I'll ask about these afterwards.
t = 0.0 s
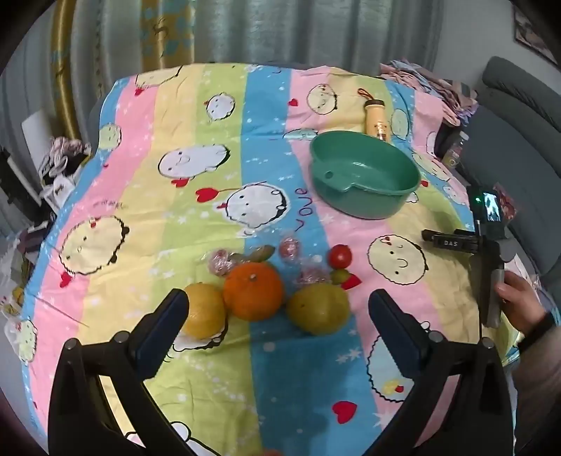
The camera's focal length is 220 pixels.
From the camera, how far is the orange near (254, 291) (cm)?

20.0

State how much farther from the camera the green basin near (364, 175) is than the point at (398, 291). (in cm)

17.8

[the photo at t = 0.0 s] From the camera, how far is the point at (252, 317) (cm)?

20.2

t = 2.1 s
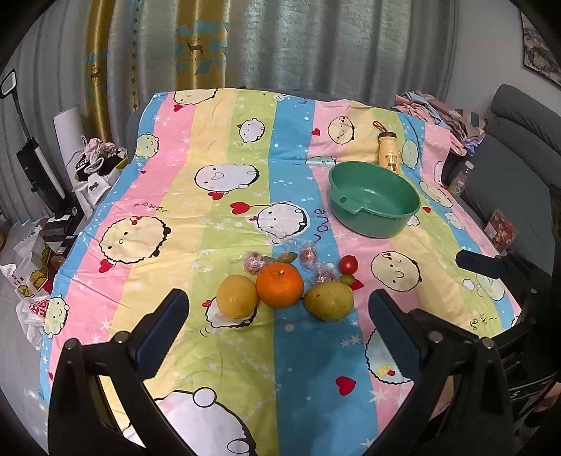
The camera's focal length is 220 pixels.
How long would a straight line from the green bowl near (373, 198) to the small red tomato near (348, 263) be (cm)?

24.8

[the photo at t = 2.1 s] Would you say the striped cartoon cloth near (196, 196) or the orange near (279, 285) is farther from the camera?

striped cartoon cloth

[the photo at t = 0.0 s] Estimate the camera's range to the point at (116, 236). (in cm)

27.4

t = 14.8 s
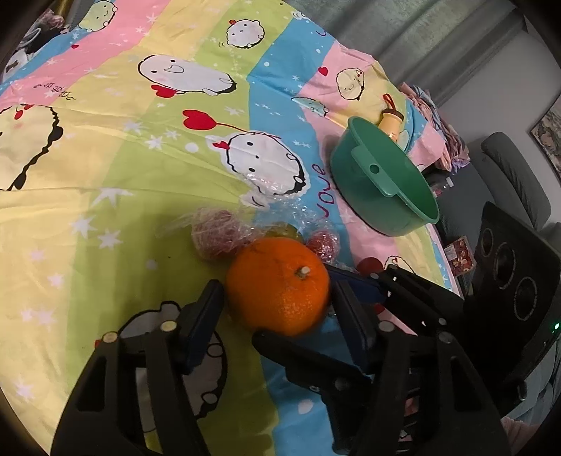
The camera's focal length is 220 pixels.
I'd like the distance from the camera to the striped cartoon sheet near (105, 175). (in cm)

11.4

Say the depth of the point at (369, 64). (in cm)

38.2

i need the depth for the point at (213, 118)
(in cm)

21.5

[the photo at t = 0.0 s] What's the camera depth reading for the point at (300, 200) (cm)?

36.3

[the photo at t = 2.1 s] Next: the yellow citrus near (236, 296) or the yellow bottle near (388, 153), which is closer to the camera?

yellow citrus

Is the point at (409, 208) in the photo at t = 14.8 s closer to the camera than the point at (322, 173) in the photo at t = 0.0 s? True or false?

True.

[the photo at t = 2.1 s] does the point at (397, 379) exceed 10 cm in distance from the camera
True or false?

True.

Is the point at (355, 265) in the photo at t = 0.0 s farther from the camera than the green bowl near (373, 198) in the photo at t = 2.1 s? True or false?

False.

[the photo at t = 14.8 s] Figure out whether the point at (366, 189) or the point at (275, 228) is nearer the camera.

point at (275, 228)

